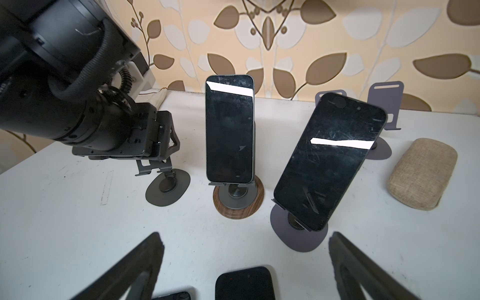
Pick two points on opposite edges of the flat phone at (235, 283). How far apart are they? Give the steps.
True size ≈ 7.3 cm
Edge pixels: (215, 283), (272, 283)
Apparent size = 272 − 215 = 57 px
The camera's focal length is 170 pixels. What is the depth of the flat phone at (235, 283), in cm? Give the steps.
Depth = focal length × true size ÷ apparent size = 170 × 7.3 ÷ 57 = 21.8 cm
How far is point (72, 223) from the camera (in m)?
0.30
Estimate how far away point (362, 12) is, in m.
0.39
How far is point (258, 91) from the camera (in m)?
0.59
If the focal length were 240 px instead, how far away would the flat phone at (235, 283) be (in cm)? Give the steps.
Depth = focal length × true size ÷ apparent size = 240 × 7.3 ÷ 57 = 30.7 cm
